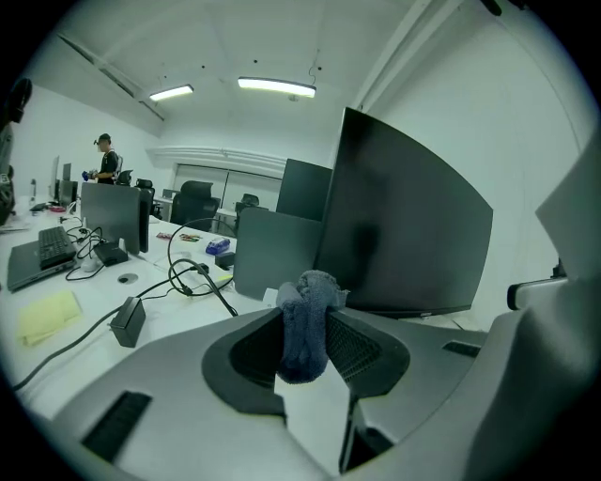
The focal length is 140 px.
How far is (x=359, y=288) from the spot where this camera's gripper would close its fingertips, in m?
0.148

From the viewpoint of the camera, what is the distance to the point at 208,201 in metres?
1.117

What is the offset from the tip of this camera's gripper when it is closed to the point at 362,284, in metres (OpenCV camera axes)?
(0.096, 0.022, 0.114)

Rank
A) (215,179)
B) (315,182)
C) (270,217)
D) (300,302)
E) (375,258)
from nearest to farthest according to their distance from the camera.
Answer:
(300,302), (375,258), (270,217), (315,182), (215,179)

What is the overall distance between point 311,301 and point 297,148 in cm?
322.6

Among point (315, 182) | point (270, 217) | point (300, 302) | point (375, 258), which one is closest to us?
point (300, 302)

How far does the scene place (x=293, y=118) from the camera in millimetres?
2471

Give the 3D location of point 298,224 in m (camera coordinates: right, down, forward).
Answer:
(-0.008, -0.035, 0.328)

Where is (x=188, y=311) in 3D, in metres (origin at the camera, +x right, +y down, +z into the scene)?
(-0.255, 0.161, 0.249)

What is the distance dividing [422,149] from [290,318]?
0.351m

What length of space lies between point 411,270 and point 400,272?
0.029 meters

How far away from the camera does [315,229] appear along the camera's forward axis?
1.085 ft

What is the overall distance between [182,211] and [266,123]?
8.739ft

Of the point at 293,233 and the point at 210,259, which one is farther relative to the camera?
the point at 210,259

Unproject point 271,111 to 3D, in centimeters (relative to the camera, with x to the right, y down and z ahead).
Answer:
(-63.5, -274.9, 238.0)

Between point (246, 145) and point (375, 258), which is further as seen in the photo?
point (246, 145)

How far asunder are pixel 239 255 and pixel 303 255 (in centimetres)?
15.9

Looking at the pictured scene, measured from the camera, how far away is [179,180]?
293.3 centimetres

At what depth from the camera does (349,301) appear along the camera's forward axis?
0.225m

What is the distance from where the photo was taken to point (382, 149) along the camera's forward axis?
0.637 feet

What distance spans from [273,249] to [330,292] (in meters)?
0.253

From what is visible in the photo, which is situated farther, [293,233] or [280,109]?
[280,109]

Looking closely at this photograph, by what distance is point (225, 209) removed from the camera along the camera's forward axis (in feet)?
9.694

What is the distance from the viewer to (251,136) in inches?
100.39

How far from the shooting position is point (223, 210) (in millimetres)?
2811

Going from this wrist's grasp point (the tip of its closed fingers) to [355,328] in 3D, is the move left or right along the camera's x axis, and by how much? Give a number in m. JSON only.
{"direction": "right", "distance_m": 0.020}

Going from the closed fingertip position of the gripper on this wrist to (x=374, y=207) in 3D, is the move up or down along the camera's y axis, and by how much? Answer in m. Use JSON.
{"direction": "up", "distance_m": 0.105}
